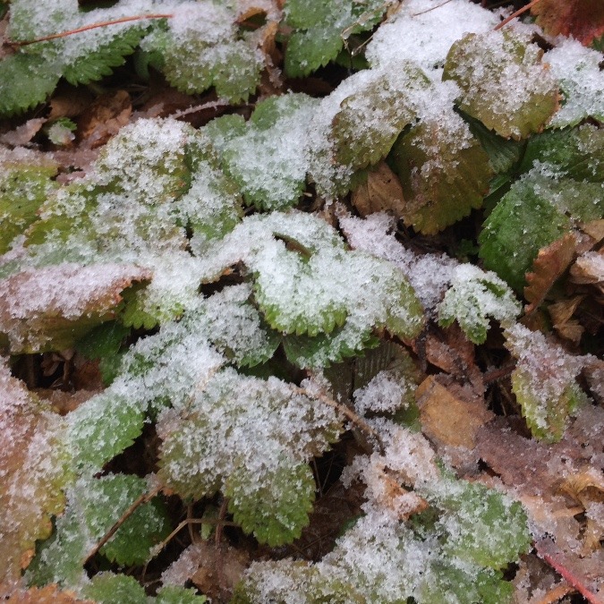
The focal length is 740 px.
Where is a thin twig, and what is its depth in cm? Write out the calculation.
Position in the image: (87, 28)
Opposite edges: (6, 44), (173, 15)
Span in the image = √((173 − 6)² + (44 − 15)²) = 169 px
Actual span ≈ 7.5 cm
Distance from the camera = focal length × actual span / span in the image = 740 × 7.5 / 169 = 32.8 cm
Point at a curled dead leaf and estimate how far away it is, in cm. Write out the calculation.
Position in the image: (548, 269)
Opposite edges: (525, 310), (572, 233)
Span in the image = √((572 − 525)² + (310 − 233)²) = 90 px
Actual span ≈ 3.3 cm
Distance from the camera = focal length × actual span / span in the image = 740 × 3.3 / 90 = 27.1 cm
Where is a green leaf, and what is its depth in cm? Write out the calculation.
Position in the image: (247, 451)
Opposite edges: (163, 412), (313, 483)
Span in the image = √((313 − 163)² + (483 − 412)²) = 166 px
Actual span ≈ 5.6 cm
Distance from the camera = focal length × actual span / span in the image = 740 × 5.6 / 166 = 25.0 cm
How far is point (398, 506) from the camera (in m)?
0.251
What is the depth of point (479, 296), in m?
0.276
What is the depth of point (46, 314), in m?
0.263
